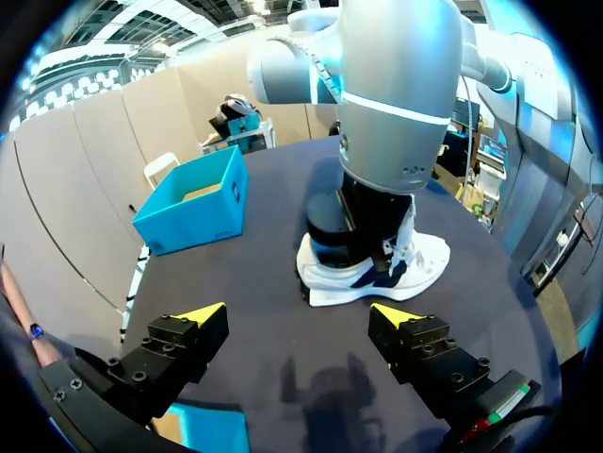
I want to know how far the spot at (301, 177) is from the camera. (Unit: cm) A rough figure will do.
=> Somewhere near 68 centimeters.
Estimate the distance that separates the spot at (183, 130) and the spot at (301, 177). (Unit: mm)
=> Roughly 2370 millimeters in a straight line.
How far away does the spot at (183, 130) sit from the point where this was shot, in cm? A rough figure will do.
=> Depth: 206 centimeters.
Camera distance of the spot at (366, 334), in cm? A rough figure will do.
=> Roughly 27 centimeters from the viewpoint.
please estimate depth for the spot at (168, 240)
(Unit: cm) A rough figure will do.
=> The camera is 46 centimeters from the spot at (168, 240).
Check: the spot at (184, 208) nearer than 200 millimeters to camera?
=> No.
